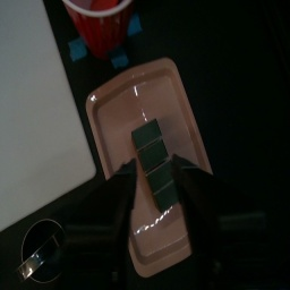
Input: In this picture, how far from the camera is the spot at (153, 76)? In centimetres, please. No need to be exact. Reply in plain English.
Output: The camera is separated from the spot at (153, 76) by 28 cm.
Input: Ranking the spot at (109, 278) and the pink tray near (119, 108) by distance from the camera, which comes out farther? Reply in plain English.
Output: Of the spot at (109, 278) and the pink tray near (119, 108), the camera is farther from the pink tray near (119, 108).
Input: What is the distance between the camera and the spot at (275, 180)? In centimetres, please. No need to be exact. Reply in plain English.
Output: From where the picture was taken, the spot at (275, 180) is about 30 cm away.
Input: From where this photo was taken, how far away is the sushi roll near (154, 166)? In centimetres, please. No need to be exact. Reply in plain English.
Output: The image puts the sushi roll near (154, 166) at a depth of 26 cm.
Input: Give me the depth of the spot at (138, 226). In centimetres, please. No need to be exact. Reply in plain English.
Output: The range from the camera to the spot at (138, 226) is 26 cm.
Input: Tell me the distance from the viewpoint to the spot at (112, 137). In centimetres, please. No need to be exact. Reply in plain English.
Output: The image puts the spot at (112, 137) at a depth of 27 cm.
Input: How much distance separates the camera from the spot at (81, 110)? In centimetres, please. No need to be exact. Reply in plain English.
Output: From the lens, the spot at (81, 110) is about 26 cm away.
